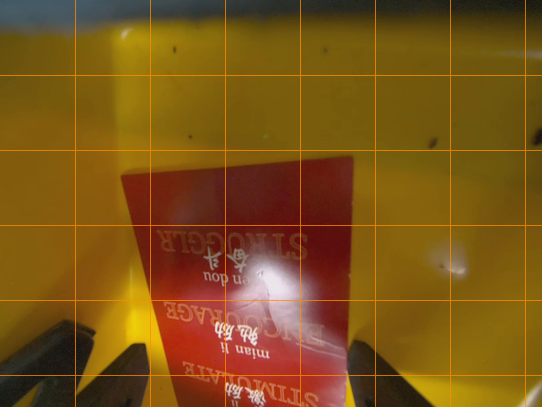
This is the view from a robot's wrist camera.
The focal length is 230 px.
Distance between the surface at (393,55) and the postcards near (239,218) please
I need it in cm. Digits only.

6.5

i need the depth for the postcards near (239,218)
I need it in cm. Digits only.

8.3

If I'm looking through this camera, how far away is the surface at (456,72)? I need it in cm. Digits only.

6.8

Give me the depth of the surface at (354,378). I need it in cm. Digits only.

8.8

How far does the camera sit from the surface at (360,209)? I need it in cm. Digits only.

7.7

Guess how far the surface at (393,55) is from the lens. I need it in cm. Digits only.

7.0

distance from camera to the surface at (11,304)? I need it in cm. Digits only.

5.8

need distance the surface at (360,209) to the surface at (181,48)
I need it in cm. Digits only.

7.8

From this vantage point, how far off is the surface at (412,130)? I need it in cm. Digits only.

7.1

